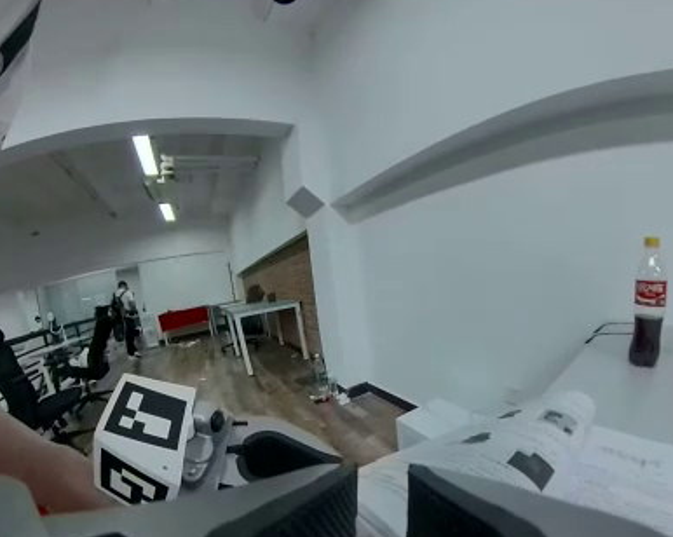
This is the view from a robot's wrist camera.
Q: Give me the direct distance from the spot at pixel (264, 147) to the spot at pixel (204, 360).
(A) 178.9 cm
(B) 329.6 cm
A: B
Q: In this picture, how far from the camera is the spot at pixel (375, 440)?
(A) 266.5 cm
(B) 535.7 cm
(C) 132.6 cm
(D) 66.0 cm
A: C
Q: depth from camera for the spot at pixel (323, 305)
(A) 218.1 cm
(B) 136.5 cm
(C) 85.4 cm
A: A
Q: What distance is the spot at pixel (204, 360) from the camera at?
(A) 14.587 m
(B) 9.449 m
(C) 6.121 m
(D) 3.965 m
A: D
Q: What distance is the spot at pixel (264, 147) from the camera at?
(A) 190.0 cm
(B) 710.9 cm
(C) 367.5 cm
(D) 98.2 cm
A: C
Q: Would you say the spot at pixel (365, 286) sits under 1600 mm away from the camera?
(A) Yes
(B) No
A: B
